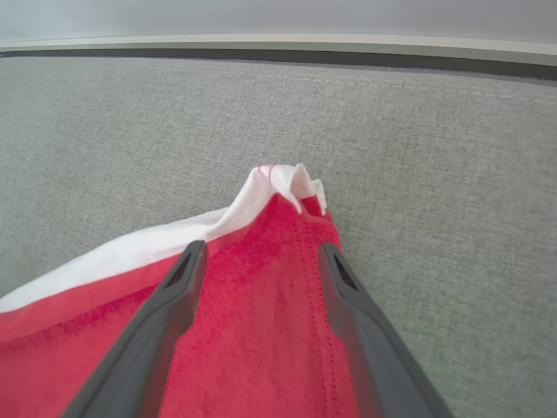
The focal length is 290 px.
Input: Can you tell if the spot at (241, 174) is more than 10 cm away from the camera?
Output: Yes.
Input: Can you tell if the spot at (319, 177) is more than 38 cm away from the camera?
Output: No.
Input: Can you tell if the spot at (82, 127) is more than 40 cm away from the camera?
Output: No.
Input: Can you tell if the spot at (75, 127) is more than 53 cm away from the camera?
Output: No.
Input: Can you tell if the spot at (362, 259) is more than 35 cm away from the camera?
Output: No.
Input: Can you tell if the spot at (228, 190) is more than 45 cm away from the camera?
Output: No.
